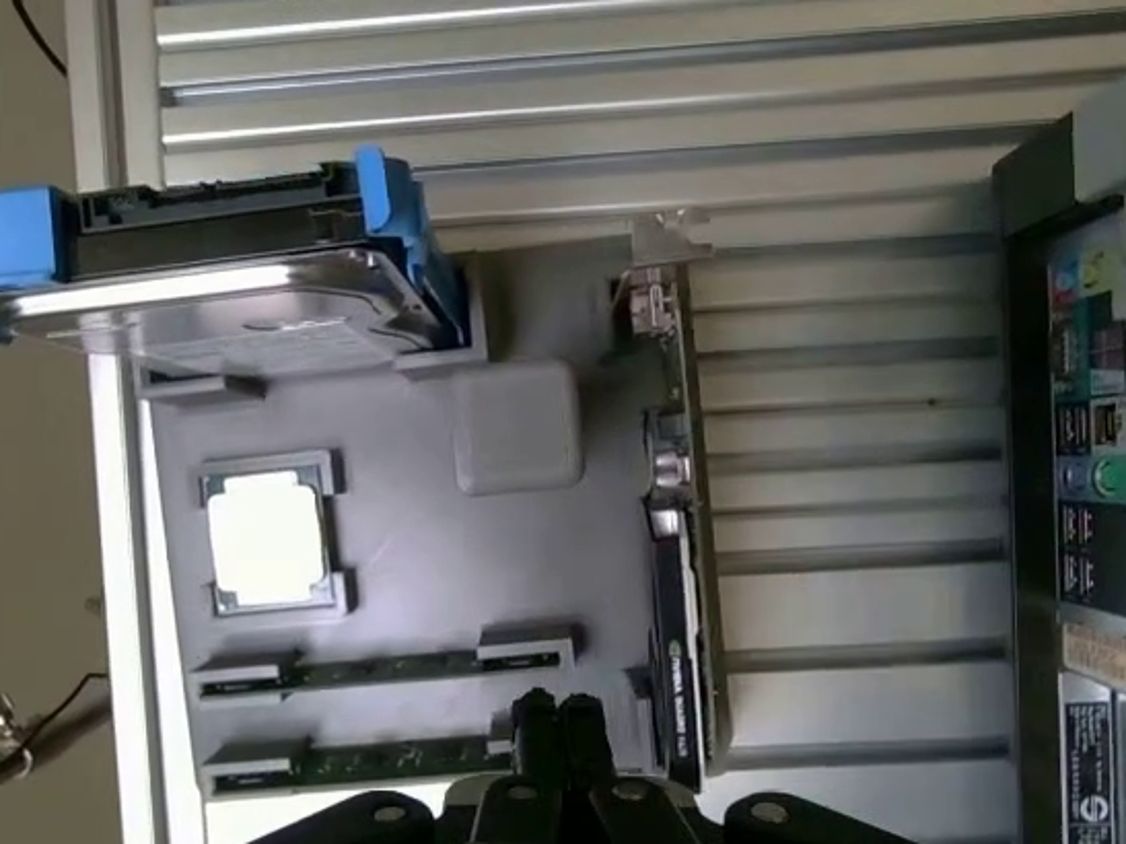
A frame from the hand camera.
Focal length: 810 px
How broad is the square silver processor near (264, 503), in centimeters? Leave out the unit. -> 4.7
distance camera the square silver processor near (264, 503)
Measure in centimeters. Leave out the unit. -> 30.9
